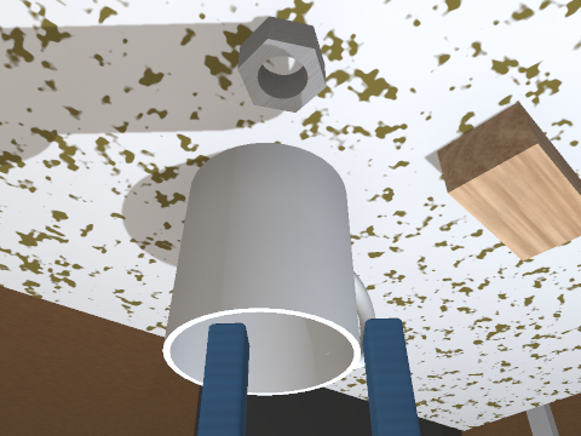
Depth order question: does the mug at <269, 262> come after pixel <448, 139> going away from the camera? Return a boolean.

False

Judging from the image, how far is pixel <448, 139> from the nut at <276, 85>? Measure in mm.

Roughly 94 millimeters in a straight line.

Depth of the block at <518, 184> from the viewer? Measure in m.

0.24 meters from the camera.

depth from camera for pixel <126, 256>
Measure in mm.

I'd estimate 337 millimeters.

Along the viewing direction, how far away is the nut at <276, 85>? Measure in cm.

23 centimeters or so.

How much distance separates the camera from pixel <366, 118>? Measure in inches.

10 inches.

